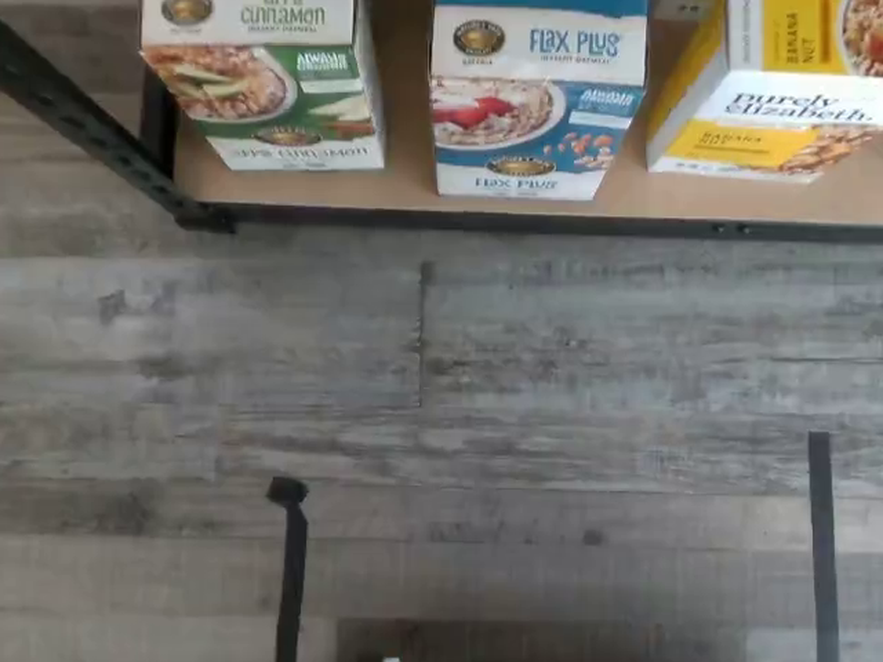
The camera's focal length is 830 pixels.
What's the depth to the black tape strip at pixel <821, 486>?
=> Roughly 724 mm from the viewpoint.
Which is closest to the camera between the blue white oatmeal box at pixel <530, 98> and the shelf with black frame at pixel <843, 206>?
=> The blue white oatmeal box is the nearer one.
